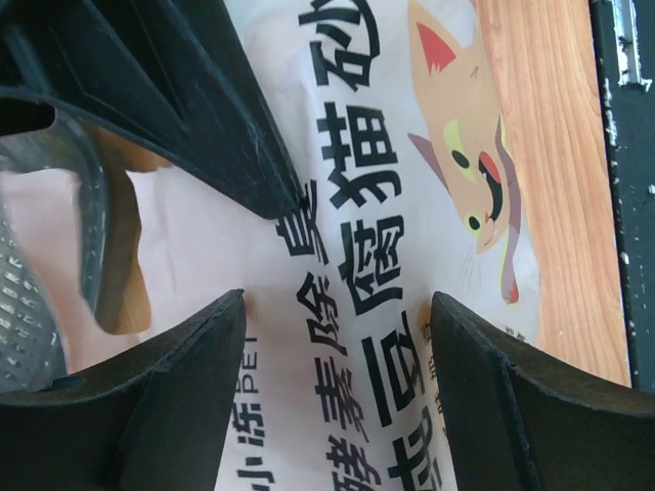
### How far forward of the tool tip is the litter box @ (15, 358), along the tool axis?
4 centimetres

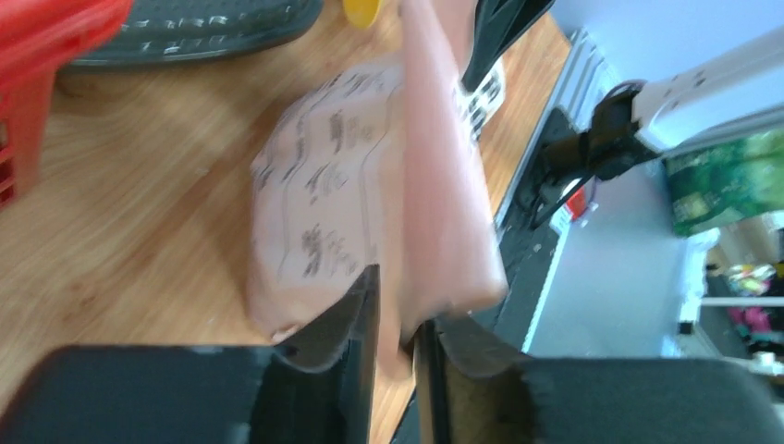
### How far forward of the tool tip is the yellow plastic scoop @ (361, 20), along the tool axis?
31 centimetres

